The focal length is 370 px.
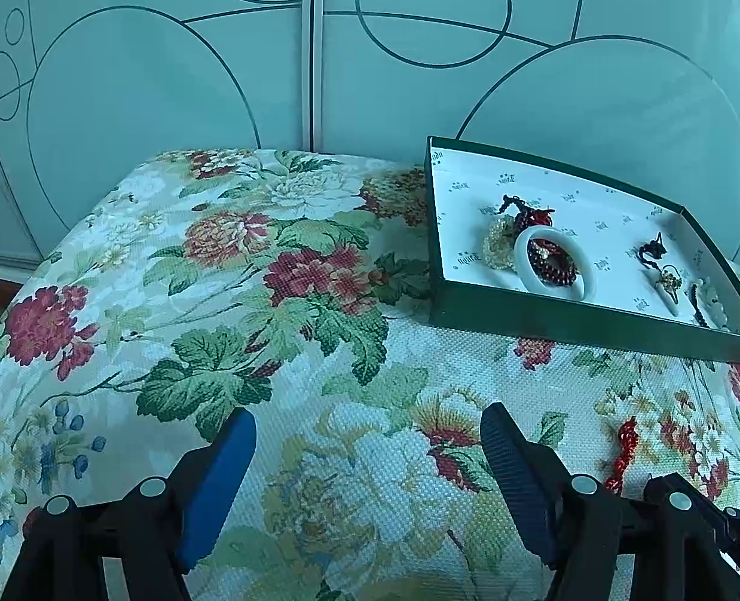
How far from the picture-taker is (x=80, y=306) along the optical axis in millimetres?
199

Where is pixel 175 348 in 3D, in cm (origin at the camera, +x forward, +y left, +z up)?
(18.4, 10.9, -2.6)

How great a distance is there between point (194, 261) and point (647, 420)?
0.31 m

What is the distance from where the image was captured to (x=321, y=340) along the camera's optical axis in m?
0.20

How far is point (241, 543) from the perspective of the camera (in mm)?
119

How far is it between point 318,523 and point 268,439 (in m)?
0.04

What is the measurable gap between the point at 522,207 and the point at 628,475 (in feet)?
0.68

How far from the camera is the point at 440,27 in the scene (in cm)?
28.4

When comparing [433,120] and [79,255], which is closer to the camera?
[79,255]

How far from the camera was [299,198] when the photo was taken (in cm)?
29.5

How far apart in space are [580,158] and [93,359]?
0.49 meters

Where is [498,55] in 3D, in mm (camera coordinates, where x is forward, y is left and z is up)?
(292, -129, 249)

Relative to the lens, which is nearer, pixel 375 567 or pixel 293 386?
pixel 375 567

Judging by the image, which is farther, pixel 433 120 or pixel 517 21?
pixel 433 120

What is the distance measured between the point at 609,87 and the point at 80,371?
52.2cm

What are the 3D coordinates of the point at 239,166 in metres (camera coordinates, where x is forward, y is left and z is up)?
(0.338, 0.131, 0.137)

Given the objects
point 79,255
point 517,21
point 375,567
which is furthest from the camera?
point 517,21

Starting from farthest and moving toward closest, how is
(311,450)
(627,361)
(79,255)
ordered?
(79,255)
(627,361)
(311,450)

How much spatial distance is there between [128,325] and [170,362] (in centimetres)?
4.8

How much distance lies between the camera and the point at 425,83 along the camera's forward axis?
0.33 m

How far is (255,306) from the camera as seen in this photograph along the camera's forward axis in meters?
0.21

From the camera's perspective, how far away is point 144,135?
1.309 ft

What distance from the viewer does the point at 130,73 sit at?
33.2 centimetres
